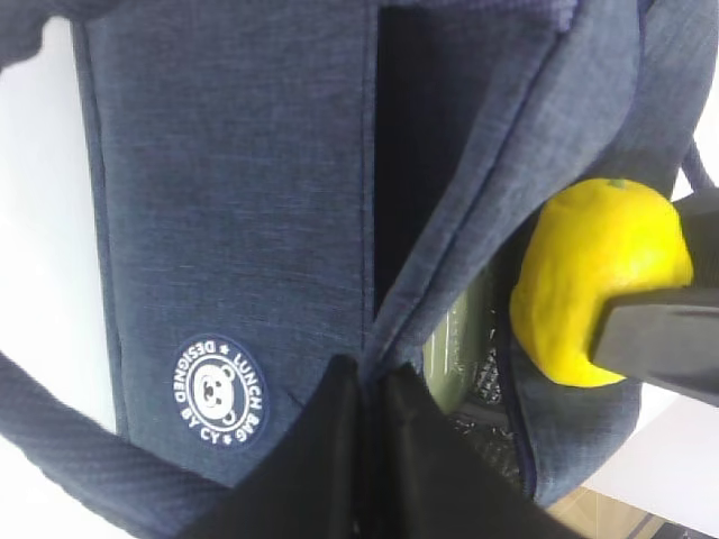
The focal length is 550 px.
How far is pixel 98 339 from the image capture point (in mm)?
239

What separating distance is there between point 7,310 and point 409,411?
0.190 metres

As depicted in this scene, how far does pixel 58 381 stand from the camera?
0.758 feet

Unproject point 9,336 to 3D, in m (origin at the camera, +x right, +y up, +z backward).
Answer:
(-0.136, -0.033, -0.217)

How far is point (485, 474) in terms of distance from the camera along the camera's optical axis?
7.6cm

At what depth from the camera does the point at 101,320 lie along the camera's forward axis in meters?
0.239

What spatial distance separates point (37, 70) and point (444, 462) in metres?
0.213

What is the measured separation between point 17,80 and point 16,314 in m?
0.090

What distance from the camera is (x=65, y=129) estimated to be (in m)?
0.221

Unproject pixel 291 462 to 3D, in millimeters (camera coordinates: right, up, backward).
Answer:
(-10, -30, -78)

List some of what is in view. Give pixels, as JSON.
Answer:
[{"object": "lemon", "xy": [594, 280]}]

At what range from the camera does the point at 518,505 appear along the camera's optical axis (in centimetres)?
6.8

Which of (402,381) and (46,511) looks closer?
(402,381)

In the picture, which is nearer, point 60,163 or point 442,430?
point 442,430

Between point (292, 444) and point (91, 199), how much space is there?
0.185 metres

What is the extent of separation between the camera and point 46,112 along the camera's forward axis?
21.7 centimetres

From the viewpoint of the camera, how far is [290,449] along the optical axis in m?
0.082
